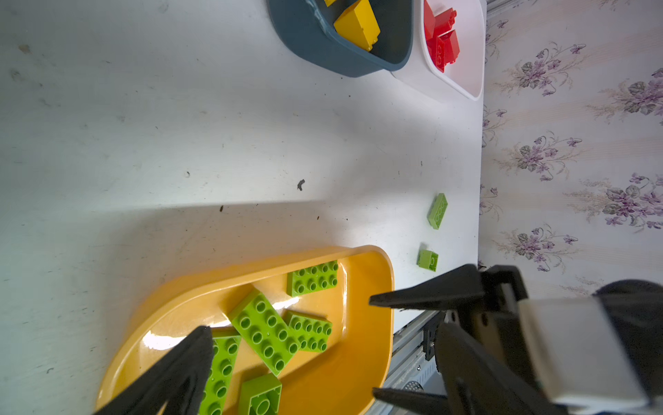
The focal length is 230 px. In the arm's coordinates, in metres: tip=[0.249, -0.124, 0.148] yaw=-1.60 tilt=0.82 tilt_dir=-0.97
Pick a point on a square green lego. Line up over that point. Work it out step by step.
Square green lego: pixel (256, 320)
Going straight down, the gripper lands at: (222, 264)
Gap right in the picture: about 0.018 m
Gap up in the picture: about -0.042 m
Picture right, in the arm's axes = (cos(yaw), sin(yaw)) = (cos(-1.60), sin(-1.60)) = (-0.029, -1.000)
Picture up, in the arm's axes = (-sin(yaw), cos(yaw)) = (1.000, -0.029)
Move = gap right * picture right + gap up * picture up = 0.018 * (-0.029, -1.000) + (-0.042) * (1.000, -0.029) = (-0.043, -0.017) m
New position = tip + move = (0.249, -0.124) + (-0.043, -0.017) = (0.206, -0.141) m
Length of the move = sqrt((-0.043)^2 + (-0.017)^2) = 0.046 m
Already lined up (within 0.02 m)? 0.046 >= 0.02, so no
